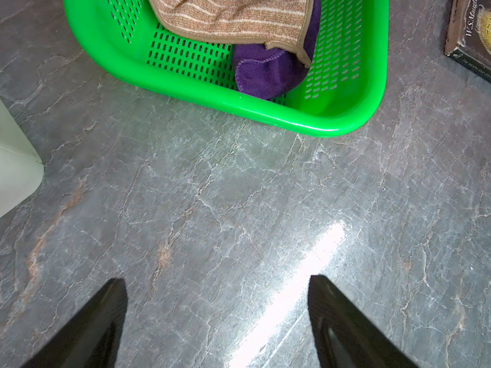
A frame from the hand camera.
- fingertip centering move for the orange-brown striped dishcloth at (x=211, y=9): 0.7 cm left and 10.0 cm up
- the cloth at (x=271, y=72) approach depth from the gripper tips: 23.0 cm
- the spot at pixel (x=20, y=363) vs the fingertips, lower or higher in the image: Lower
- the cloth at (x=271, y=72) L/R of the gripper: Right
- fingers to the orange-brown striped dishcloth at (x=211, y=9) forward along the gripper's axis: 26.2 cm
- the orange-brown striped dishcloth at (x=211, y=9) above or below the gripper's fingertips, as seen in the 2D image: Above
